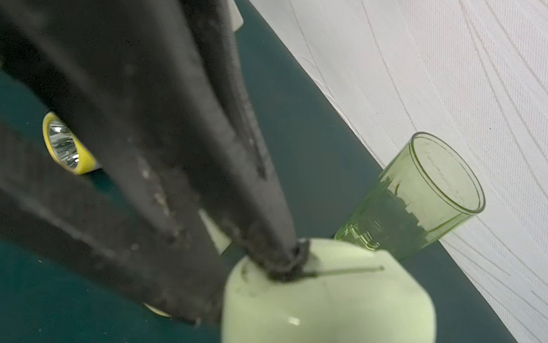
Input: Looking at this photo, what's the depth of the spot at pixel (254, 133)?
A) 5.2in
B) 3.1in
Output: B)
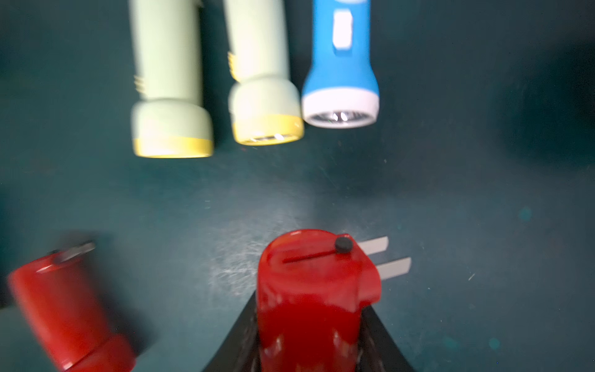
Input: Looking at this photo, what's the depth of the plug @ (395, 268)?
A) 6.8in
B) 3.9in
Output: A)
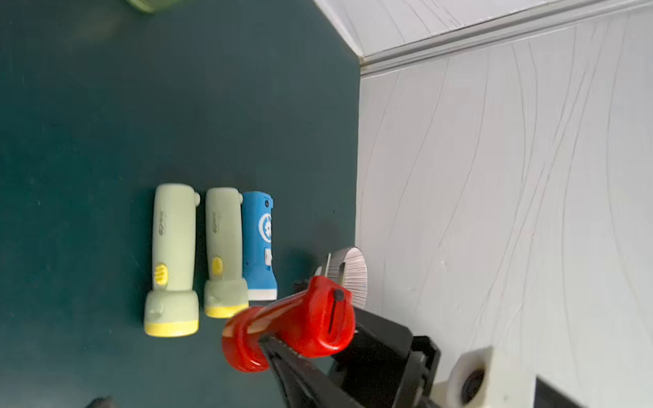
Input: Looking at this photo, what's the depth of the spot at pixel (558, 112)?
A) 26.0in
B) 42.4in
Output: A)
